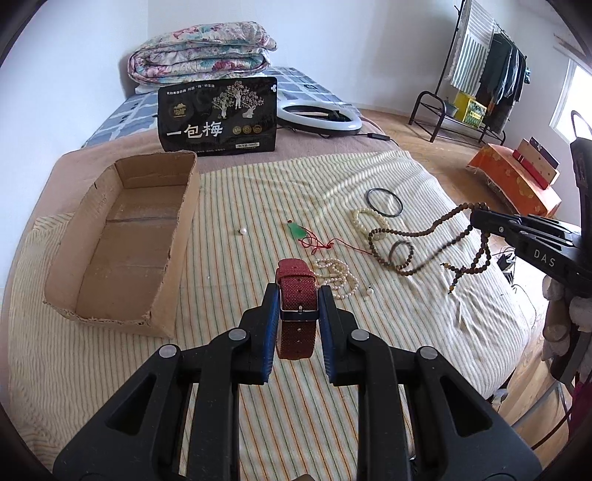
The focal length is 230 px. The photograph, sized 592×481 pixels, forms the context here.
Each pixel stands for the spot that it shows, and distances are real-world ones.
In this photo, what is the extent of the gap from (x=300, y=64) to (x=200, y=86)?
1415 millimetres

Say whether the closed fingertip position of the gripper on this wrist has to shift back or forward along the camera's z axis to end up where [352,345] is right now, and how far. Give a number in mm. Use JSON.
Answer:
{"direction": "back", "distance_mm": 60}

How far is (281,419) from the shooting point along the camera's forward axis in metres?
0.162

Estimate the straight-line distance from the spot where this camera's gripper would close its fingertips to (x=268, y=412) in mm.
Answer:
142

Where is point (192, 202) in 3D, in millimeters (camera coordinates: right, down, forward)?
(-142, -42, 287)

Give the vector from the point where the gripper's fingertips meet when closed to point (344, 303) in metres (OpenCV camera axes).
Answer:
(0.054, 0.046, 0.119)

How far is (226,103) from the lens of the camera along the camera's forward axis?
0.363 metres

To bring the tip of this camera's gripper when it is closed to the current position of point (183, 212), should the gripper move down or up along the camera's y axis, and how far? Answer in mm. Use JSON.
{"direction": "up", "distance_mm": 58}

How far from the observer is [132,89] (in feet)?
2.517

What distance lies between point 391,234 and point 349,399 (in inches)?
9.51

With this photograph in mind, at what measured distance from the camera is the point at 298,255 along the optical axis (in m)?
0.286

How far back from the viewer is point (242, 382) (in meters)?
0.063

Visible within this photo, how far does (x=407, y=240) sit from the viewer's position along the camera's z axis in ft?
1.074

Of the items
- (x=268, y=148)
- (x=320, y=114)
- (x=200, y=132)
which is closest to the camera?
(x=200, y=132)

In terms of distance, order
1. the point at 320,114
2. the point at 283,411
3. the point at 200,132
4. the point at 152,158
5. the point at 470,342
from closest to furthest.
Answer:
the point at 283,411 < the point at 470,342 < the point at 152,158 < the point at 200,132 < the point at 320,114

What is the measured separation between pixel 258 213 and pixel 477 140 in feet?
10.396

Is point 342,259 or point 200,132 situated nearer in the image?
point 342,259

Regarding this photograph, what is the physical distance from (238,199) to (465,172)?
5.597 ft

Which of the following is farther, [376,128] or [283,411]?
[376,128]

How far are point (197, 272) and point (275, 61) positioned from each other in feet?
5.361

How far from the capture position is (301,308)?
11.1cm

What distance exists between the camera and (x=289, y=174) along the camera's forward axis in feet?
1.275

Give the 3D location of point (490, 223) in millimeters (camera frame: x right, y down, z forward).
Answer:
(178, -9, 153)

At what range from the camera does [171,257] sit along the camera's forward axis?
0.191 meters

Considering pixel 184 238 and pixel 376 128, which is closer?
pixel 184 238

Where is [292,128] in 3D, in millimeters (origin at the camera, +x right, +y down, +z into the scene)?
(-10, -251, 510)

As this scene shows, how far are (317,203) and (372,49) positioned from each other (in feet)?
5.948
